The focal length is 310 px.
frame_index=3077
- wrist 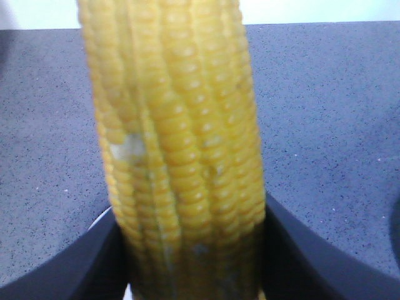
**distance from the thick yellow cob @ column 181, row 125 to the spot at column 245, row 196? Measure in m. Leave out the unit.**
0.030

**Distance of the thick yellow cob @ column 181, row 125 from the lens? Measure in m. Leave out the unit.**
0.083

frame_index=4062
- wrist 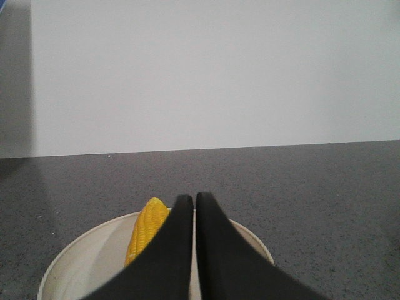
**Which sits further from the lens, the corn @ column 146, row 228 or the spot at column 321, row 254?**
spot at column 321, row 254

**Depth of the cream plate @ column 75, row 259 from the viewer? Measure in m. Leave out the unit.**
0.300

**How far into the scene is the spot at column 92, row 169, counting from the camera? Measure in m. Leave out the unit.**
0.576

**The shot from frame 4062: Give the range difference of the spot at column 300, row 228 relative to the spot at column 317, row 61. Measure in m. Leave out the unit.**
-0.271

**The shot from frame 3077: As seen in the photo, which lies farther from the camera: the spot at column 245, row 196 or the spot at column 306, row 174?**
spot at column 306, row 174

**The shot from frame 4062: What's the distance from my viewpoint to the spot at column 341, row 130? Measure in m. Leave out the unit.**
0.703

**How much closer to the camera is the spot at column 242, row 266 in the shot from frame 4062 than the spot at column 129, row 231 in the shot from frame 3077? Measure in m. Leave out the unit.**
0.030

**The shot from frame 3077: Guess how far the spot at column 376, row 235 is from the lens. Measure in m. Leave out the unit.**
0.379

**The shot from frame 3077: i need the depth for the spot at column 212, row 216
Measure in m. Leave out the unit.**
0.091

